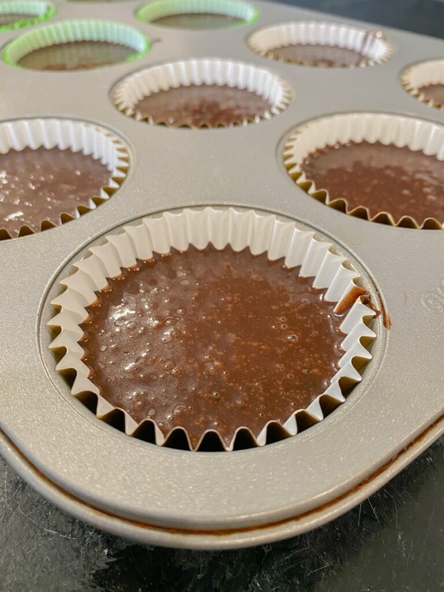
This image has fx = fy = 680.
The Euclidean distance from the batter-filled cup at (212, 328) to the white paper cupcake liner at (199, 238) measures 2.6 centimeters.
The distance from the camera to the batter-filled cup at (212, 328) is 14.2 centimeters.
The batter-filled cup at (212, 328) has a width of 6.5 centimeters.
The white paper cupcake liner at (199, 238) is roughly 6.8 centimeters across.
